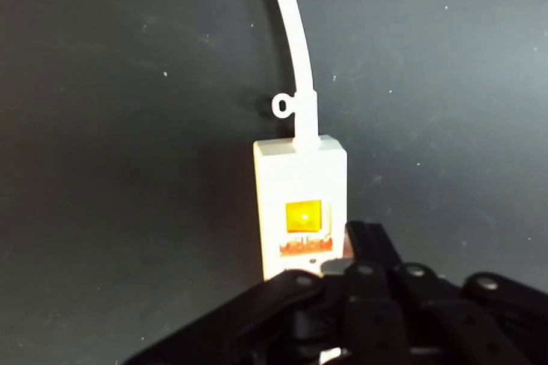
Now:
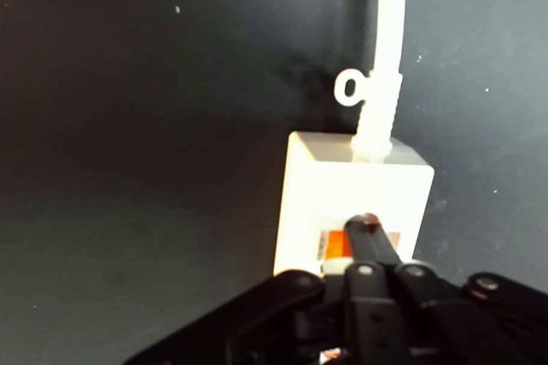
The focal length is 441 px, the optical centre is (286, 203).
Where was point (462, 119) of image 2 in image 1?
[378, 114]
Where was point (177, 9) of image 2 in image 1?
[164, 73]
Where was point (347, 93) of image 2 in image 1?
[282, 109]
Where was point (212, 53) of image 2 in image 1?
[192, 97]
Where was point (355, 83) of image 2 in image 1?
[285, 102]
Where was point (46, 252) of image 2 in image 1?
[101, 248]
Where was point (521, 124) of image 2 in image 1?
[424, 112]
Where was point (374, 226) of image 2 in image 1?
moved
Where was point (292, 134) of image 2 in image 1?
[255, 142]
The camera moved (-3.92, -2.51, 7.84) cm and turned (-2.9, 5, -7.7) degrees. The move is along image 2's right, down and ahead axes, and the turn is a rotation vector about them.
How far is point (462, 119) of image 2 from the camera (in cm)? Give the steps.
Match in image 1: (378, 114)
Lens distortion: small
Corrected for the turn = (378, 114) rotated by (2.9, -5, 7.7) degrees = (352, 103)
Parallax in x = 352 - 462 = -110 px
Pixels from centre = 352 - 286 = 66 px
Depth = (focal length × move right - pixels from centre × move ahead) / parallax = (441 × (-3.92) - 66 × 7.84) / (-110) = (-1728.72 - 517.44) / (-110) = -2246.16 / (-110) = 20.4 cm
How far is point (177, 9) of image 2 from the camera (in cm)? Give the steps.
Match in image 1: (164, 73)
Lens distortion: small
Corrected for the turn = (164, 73) rotated by (2.9, -5, 7.7) degrees = (140, 26)
Parallax in x = 140 - 177 = -37 px
Pixels from centre = 140 - 286 = -146 px
Depth = (focal length × move right - pixels from centre × move ahead) / parallax = (441 × (-3.92) - (-146) × 7.84) / (-37) = (-1728.72 - (-1144.64)) / (-37) = -584.08 / (-37) = 15.8 cm
